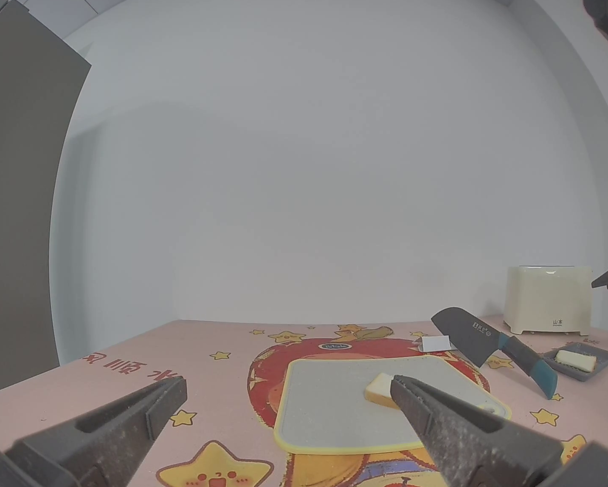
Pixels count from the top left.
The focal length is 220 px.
[request] What's the camera's distance to the spot at (448, 274)?
[reply] I'd estimate 61.3 cm.
[request] What's the distance to the spot at (113, 120) from the camera position?
[reply] 65.9 cm.
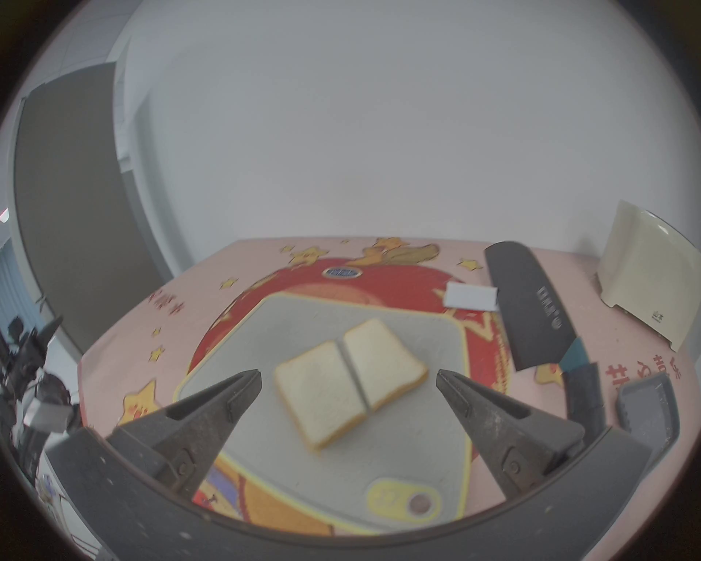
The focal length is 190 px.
[request] What's the camera's distance to the spot at (404, 174)?
[reply] I'd estimate 31.7 cm.
[request] What's the distance to the spot at (334, 249) from the camera position?
[reply] 33.8 cm.
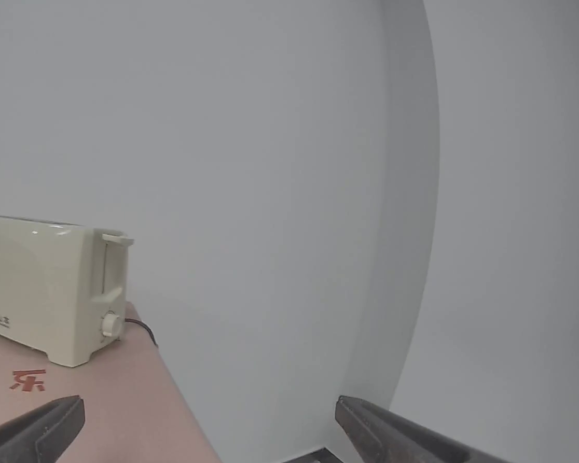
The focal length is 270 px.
[request] What's the camera's distance to the spot at (166, 209)?
[reply] I'd estimate 58.2 cm.
[request] What's the distance to the spot at (233, 262) from the camera position?
[reply] 63.1 cm.
